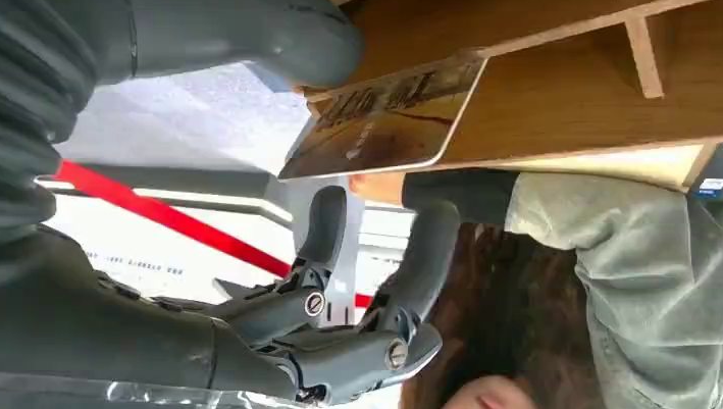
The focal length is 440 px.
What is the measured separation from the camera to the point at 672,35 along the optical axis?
10.9 cm

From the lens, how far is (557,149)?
0.380 ft

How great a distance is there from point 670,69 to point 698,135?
0.067ft

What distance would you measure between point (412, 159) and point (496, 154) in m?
0.041

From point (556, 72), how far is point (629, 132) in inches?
1.23

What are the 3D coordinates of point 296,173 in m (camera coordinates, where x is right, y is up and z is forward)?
(-0.019, 0.009, 0.125)

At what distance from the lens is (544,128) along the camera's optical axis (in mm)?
121

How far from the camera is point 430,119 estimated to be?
0.105 m

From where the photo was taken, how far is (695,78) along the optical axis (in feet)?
0.330

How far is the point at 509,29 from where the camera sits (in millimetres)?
107

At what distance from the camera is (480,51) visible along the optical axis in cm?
11.2

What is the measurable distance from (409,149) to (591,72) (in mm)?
59

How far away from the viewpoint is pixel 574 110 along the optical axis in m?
0.118

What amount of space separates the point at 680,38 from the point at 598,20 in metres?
0.032

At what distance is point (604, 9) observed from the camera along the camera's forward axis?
9.2cm

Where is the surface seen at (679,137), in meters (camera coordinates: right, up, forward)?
(0.070, 0.015, 0.097)

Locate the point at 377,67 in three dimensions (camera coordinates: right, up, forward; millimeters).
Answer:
(5, 44, 139)
